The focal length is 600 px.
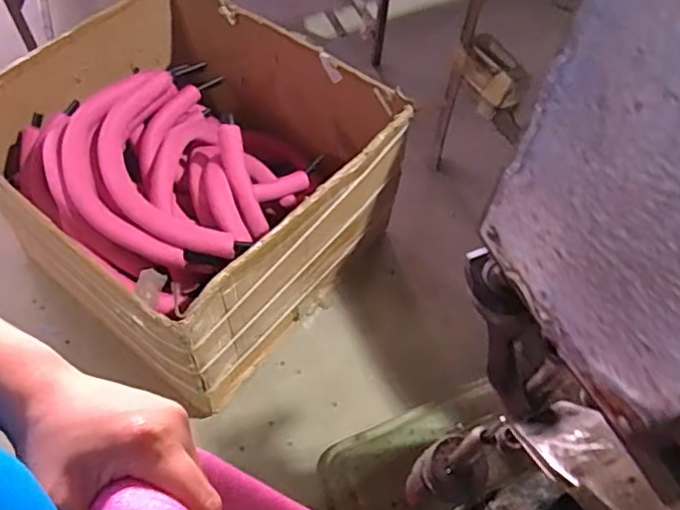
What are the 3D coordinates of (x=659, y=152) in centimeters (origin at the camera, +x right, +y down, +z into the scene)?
(6.6, -2.1, 12.9)

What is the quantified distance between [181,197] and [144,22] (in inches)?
17.40

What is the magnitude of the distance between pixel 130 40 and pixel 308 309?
2.516 ft

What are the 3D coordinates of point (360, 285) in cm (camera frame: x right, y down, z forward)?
(5.2, 8.0, 161.1)

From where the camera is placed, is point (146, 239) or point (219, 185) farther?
point (219, 185)

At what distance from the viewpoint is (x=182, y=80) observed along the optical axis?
4.347 ft

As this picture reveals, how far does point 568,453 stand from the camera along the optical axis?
26.7 cm

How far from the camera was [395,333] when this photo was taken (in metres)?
1.538

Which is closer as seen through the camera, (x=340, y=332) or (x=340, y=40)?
(x=340, y=332)

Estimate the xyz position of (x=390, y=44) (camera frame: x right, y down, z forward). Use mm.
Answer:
(185, -785, 2248)

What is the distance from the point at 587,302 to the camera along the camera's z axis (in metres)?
0.167

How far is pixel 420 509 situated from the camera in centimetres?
118.2

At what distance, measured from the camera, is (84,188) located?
1157 millimetres

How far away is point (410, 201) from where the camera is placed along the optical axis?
166.6 centimetres

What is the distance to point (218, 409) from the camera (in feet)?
4.503

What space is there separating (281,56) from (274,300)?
1.932 ft

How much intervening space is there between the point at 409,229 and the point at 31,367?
1.380m

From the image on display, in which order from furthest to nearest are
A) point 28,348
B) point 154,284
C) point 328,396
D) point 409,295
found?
1. point 409,295
2. point 328,396
3. point 154,284
4. point 28,348

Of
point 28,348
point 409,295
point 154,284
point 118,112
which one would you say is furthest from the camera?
point 409,295

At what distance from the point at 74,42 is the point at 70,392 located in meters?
1.203

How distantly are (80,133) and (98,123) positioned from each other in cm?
4.5

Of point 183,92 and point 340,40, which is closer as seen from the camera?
point 183,92

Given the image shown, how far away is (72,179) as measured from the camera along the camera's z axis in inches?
46.30
